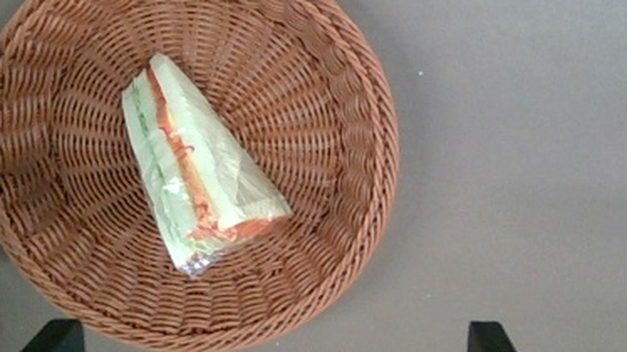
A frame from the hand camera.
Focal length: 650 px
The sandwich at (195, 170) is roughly 7 cm across.
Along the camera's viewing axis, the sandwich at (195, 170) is 40 cm out.
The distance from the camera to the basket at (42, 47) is 45 cm.
